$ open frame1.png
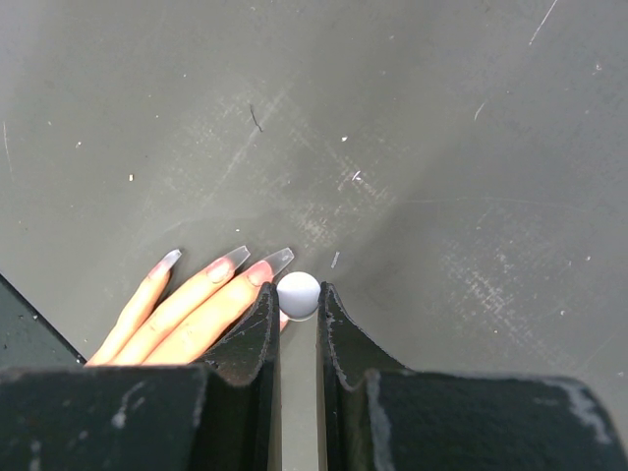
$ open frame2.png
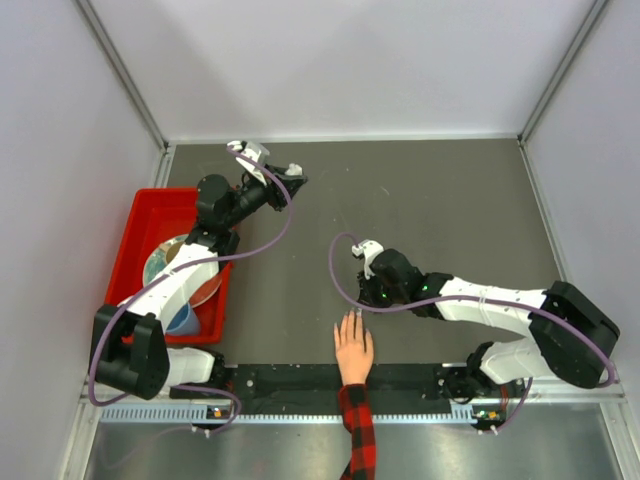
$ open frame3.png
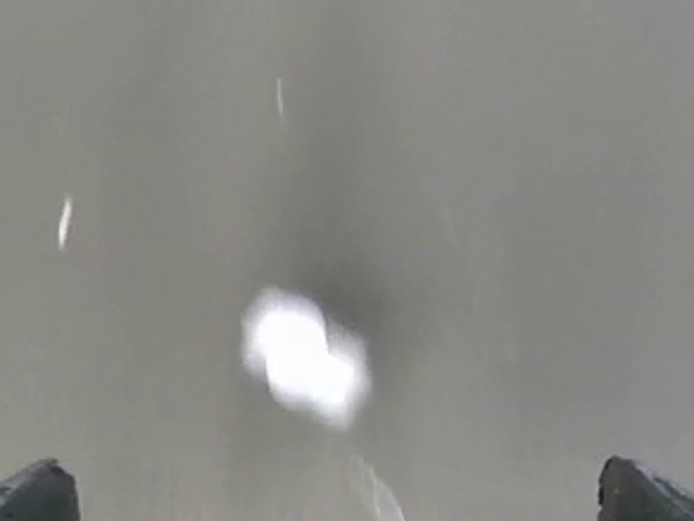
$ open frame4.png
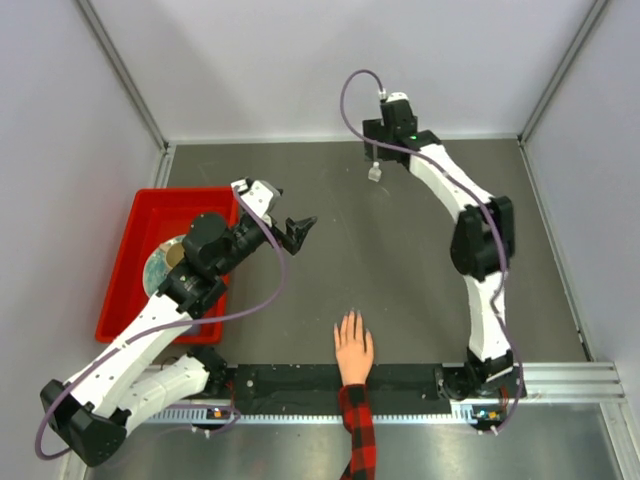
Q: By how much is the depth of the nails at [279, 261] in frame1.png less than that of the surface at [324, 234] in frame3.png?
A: 10.8 cm
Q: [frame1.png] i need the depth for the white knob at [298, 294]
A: approximately 12.9 cm
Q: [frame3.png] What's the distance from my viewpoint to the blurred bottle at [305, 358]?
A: approximately 28.2 cm
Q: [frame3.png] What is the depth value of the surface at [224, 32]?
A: approximately 29.5 cm
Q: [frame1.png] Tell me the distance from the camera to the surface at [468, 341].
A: approximately 16.5 cm
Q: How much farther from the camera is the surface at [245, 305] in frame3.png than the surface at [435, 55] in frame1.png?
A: 13.2 cm
